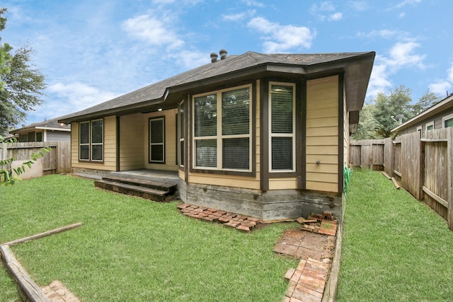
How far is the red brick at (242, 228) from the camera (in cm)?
370.5
